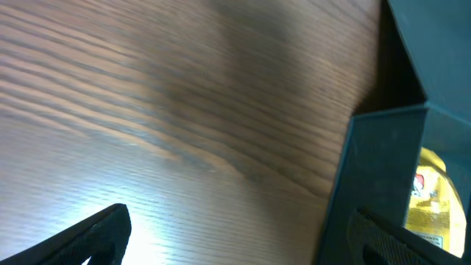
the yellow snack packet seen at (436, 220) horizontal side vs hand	right
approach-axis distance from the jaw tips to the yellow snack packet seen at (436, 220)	8.1 cm
